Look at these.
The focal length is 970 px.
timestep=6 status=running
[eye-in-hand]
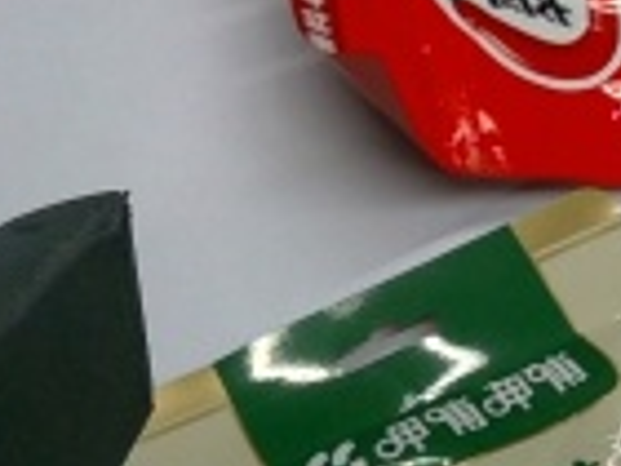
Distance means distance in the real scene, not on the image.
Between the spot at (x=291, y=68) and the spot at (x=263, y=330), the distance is 8.8 cm.
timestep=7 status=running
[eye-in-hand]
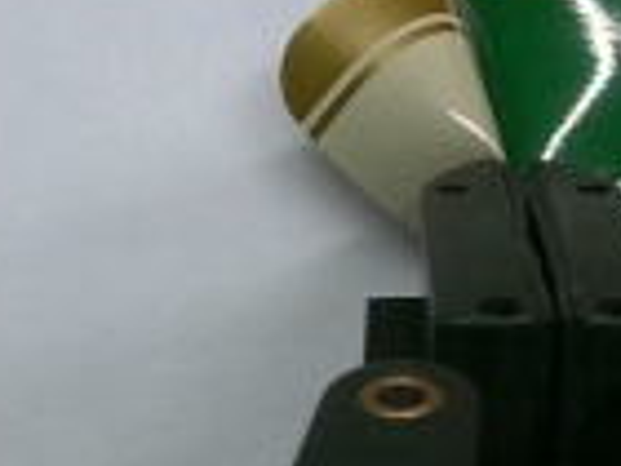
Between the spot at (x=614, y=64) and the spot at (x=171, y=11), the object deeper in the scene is the spot at (x=171, y=11).
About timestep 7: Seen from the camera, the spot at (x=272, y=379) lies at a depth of 10.8 cm.
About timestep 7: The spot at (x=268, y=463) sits 10.4 cm from the camera.
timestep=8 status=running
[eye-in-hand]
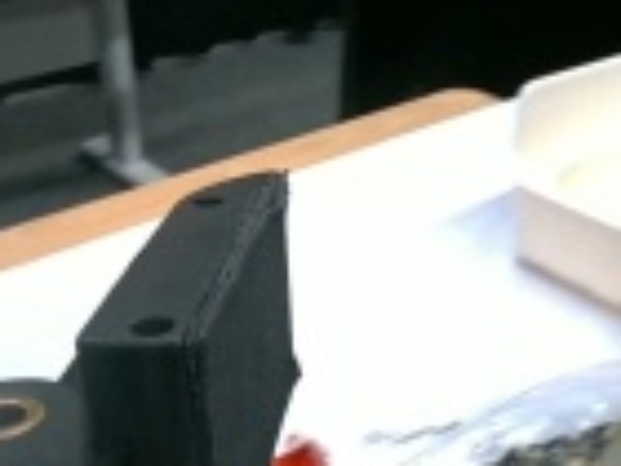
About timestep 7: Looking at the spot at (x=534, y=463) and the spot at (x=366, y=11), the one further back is the spot at (x=366, y=11).
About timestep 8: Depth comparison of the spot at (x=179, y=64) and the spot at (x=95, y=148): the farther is the spot at (x=179, y=64).
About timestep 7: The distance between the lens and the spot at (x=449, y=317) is 7.8 cm.
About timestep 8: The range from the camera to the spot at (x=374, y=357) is 44.4 cm.
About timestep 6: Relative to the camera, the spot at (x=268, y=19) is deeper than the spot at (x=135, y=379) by 18.4 cm.
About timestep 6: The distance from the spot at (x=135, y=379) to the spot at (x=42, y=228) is 1.8 cm.
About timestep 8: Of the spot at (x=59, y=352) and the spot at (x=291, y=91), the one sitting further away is the spot at (x=291, y=91).
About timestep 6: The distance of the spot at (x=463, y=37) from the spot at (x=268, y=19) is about 6.1 cm.
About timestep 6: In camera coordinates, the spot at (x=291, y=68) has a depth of 27.3 cm.
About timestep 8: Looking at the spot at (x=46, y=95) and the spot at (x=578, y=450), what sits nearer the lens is the spot at (x=578, y=450).
